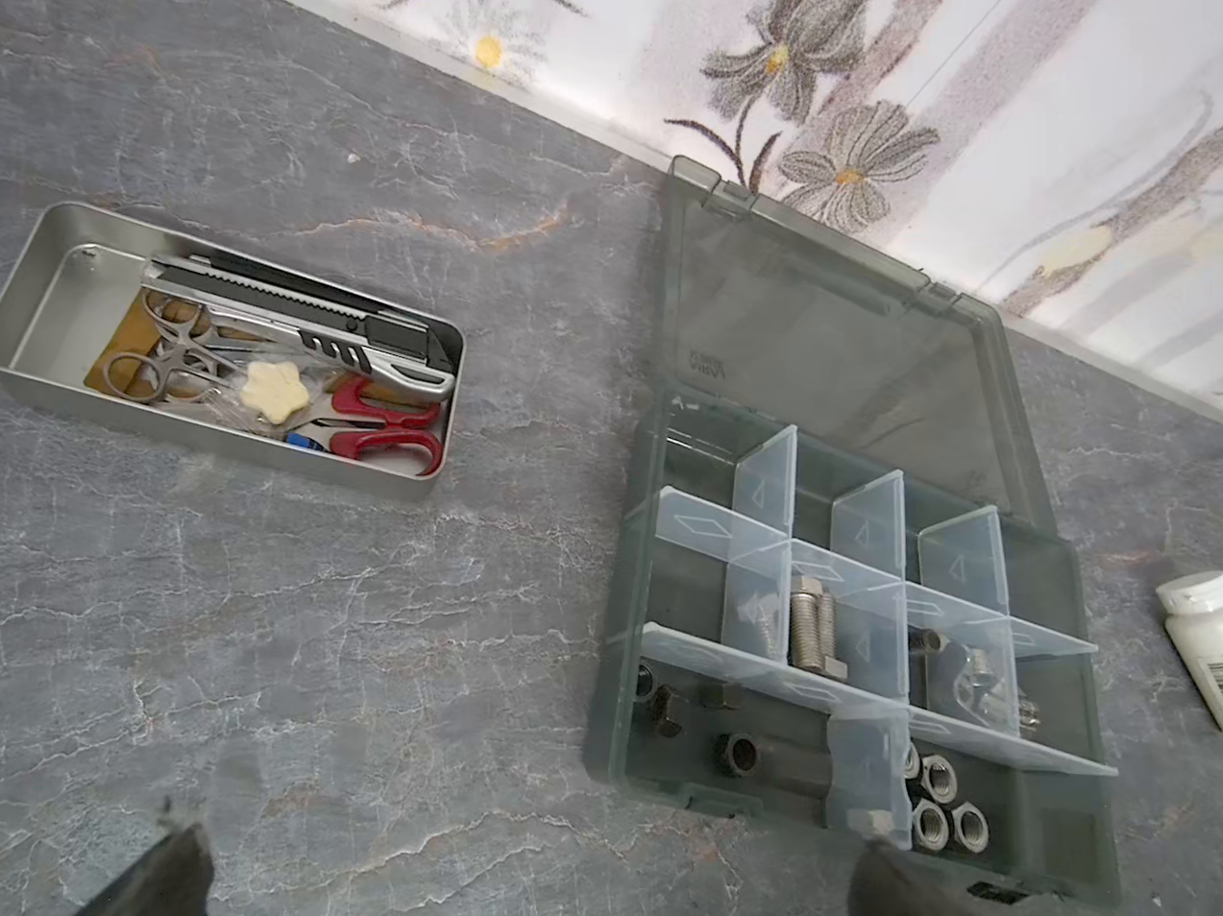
Exceeds 16 cm in width: the steel tray? Write 1 for yes and 0 for no.
0
Can you tell how far the steel tray is from the camera (centimetres)? Leave out the unit.
29.8
Measure the straight-line distance from the utility knife at pixel x=302, y=328 to the dark grey organizer box at pixel x=609, y=719. [centimetres] Leave out the unit.
22.5
please estimate depth for the utility knife
[centimetres] Leave out the unit.
31.2
